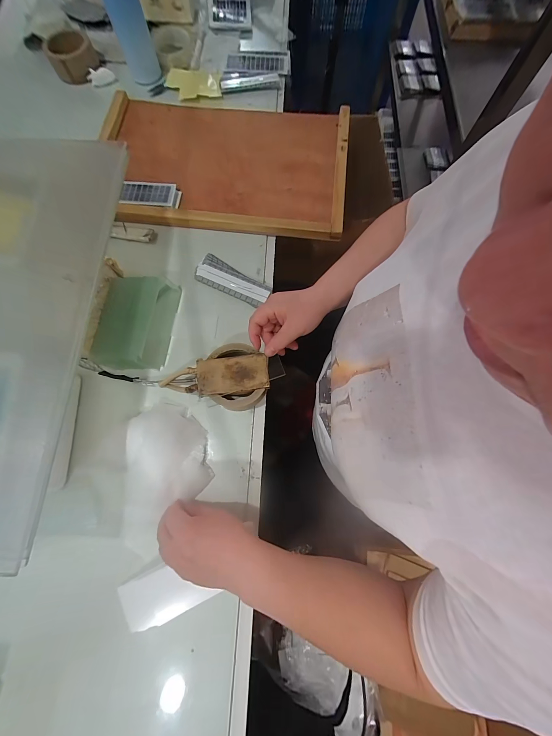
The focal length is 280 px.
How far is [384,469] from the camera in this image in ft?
0.851

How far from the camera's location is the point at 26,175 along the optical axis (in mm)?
391

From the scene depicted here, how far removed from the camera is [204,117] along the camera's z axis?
1.921 feet

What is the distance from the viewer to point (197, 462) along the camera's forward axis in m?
0.395

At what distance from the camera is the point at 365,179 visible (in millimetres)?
921

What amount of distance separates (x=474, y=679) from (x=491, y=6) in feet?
4.542

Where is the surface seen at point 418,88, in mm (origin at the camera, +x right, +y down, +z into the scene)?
(557, -1092, 1089)

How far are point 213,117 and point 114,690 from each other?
95.2 centimetres

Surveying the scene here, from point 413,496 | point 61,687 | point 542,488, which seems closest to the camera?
point 542,488

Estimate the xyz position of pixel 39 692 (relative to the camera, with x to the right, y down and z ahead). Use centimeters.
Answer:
(-28.3, 38.8, 33.3)

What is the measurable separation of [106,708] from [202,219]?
68.5 cm

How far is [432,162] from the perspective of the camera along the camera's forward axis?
0.993m

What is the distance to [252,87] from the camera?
1.974ft

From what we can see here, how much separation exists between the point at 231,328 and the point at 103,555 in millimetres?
364

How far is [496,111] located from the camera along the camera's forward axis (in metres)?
0.596

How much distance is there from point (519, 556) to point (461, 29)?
124.2 centimetres

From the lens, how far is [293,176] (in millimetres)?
531

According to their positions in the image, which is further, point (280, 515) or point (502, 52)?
point (502, 52)

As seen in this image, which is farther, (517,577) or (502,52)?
(502,52)

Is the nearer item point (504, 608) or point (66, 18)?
point (504, 608)

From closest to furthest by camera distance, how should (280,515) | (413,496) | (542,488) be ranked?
1. (542,488)
2. (413,496)
3. (280,515)

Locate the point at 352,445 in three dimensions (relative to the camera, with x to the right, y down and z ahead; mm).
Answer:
(81, 82, 296)

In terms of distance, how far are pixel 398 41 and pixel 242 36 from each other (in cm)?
99.9
